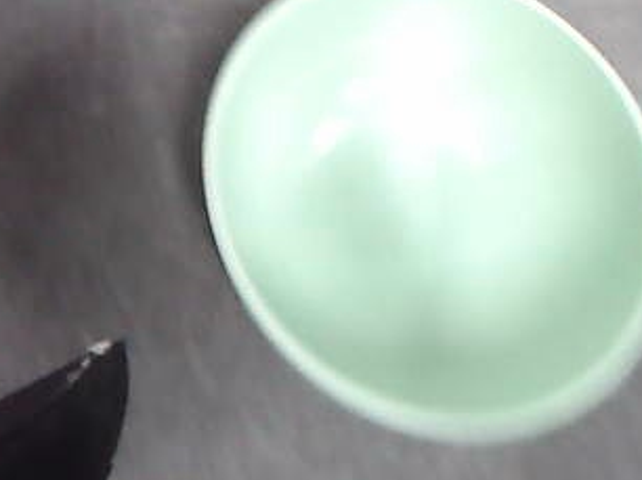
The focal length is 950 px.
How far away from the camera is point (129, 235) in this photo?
30.1 cm

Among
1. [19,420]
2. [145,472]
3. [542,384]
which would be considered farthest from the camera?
[145,472]

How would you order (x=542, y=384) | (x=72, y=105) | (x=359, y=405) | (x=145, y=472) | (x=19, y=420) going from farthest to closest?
(x=72, y=105), (x=145, y=472), (x=542, y=384), (x=359, y=405), (x=19, y=420)

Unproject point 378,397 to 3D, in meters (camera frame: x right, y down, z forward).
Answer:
(0.015, 0.039, 0.242)

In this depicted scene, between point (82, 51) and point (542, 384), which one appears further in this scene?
point (82, 51)

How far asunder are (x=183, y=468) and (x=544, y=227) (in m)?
0.13

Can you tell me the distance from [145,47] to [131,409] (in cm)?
11.7

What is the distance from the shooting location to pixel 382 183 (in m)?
0.32

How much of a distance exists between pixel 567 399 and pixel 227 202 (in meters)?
0.10

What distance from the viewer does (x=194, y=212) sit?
1.013ft

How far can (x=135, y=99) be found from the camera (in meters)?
0.32

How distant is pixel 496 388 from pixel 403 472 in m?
0.05

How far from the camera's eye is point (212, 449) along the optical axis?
0.29m

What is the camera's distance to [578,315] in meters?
0.28

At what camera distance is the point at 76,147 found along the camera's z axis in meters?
0.31

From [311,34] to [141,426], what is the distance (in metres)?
0.12

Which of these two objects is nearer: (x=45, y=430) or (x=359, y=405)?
(x=45, y=430)

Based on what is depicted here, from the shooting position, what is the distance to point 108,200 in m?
0.30

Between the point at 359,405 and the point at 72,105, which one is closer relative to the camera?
the point at 359,405

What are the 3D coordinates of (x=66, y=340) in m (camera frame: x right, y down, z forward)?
(-0.072, 0.028, 0.288)

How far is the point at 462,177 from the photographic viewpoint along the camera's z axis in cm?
32.2

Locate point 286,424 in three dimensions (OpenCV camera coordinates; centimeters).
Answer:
(-1.0, 5.5, 29.4)

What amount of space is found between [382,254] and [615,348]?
0.277 ft
